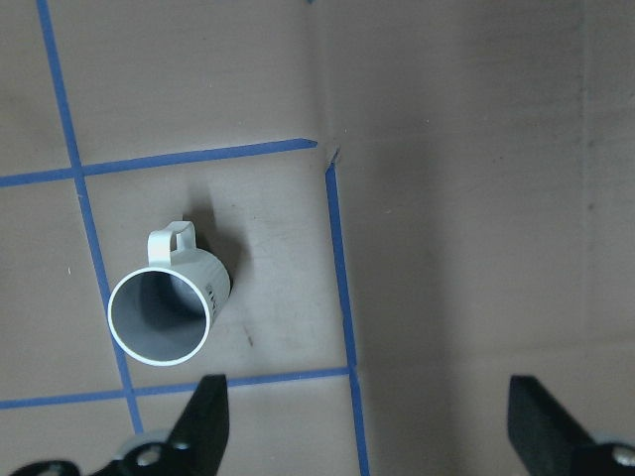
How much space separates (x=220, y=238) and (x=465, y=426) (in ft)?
1.094

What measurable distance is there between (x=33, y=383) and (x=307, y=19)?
1.552 feet

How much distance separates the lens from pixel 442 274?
1.532 feet

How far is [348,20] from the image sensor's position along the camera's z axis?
0.414m

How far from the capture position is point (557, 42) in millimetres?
415

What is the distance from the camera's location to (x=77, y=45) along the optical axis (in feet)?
1.377

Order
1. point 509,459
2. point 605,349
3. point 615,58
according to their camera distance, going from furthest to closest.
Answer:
point 509,459, point 605,349, point 615,58

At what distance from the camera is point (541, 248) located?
0.459 meters

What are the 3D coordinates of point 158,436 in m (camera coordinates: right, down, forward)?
(-0.186, 0.222, 0.514)

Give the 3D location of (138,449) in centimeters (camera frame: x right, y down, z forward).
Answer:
(-4.1, 4.6, 10.0)

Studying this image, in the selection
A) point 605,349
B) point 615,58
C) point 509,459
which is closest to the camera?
point 615,58

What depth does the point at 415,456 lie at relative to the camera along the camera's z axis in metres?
0.517

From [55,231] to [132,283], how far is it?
130 mm

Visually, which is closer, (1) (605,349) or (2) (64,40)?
(2) (64,40)

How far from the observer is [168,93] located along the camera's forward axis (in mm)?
429

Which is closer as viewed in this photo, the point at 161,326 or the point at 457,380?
the point at 161,326

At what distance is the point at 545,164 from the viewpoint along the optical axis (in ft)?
1.443

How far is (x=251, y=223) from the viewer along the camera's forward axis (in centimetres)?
45.8

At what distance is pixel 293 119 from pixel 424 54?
0.133m

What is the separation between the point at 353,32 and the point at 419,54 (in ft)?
0.204

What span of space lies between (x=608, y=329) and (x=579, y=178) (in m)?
0.163

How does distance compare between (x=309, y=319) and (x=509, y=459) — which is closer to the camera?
(x=309, y=319)

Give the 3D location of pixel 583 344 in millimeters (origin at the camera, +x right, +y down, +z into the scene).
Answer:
(269, 112, 482)
